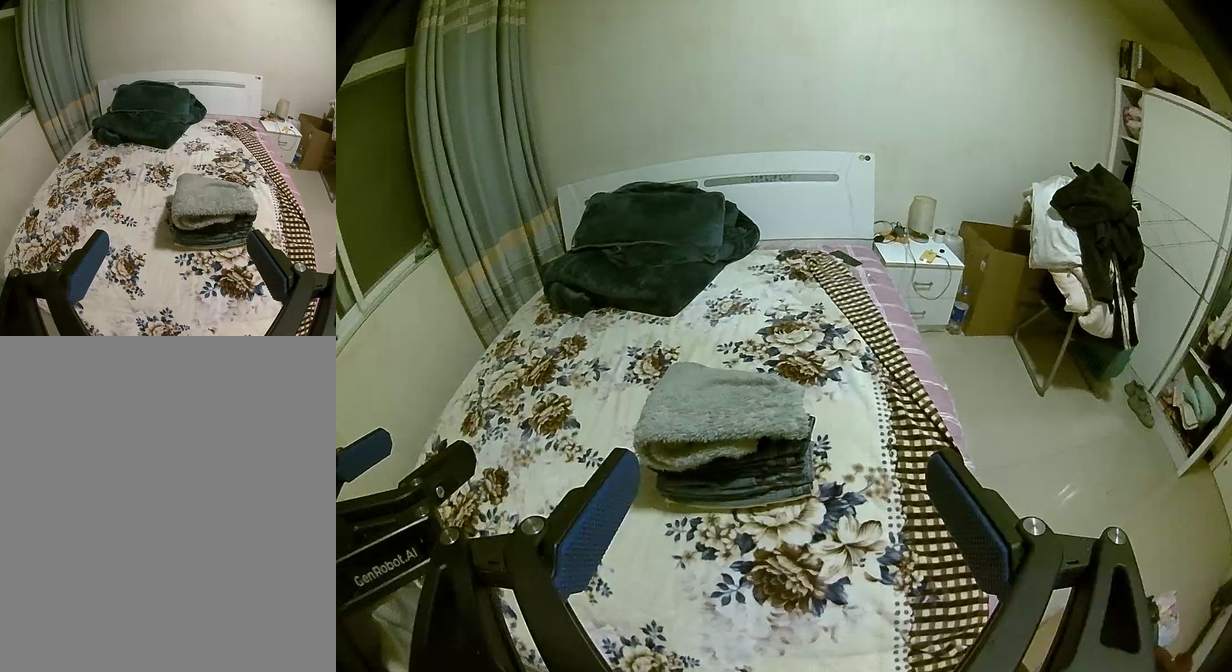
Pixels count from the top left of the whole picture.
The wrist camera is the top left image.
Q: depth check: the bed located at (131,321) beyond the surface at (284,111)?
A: no
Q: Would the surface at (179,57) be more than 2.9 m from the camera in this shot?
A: no
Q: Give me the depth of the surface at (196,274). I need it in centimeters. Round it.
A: 53 cm
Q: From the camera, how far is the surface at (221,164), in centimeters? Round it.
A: 91 cm
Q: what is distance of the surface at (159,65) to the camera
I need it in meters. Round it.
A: 1.36 m
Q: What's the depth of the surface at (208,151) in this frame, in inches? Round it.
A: 40 in
